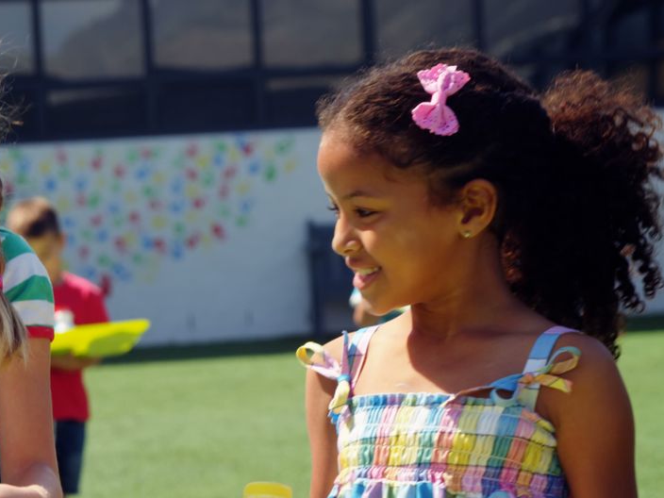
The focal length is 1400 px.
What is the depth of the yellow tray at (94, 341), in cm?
500.0
